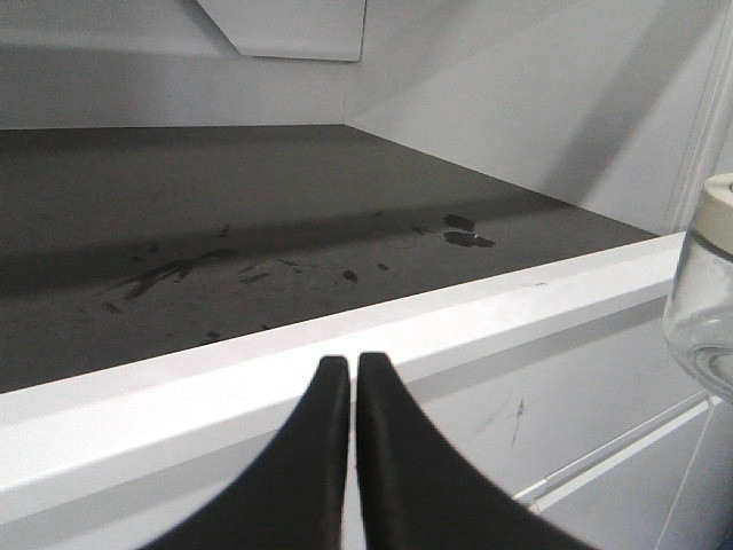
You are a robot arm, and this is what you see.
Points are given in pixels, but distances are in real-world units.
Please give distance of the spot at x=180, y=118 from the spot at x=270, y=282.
Roughly 63.8 cm
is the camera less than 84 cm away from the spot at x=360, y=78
Nope
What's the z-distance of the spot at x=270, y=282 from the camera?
Roughly 47.0 cm
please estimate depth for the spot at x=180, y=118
Roughly 100.3 cm
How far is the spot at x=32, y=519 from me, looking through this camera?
Roughly 25.8 cm
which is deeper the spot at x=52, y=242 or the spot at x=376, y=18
The spot at x=376, y=18
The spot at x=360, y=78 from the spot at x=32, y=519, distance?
Roughly 101.8 cm
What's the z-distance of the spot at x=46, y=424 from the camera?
Roughly 27.4 cm
